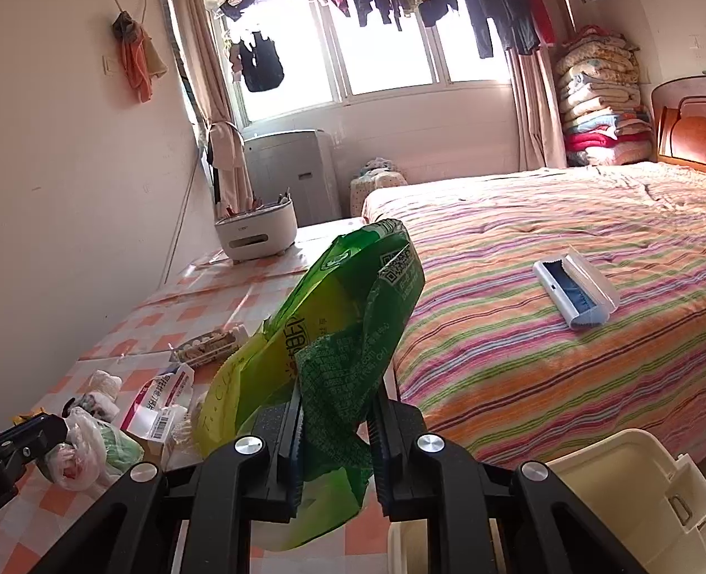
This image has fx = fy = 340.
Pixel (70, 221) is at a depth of 690 millimeters.
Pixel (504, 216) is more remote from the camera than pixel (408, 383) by 385 millimeters.
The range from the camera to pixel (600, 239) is 530 millimeters.
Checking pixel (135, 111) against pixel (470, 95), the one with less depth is pixel (135, 111).
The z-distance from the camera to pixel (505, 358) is 312 millimeters.
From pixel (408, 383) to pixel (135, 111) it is 1350 millimeters.
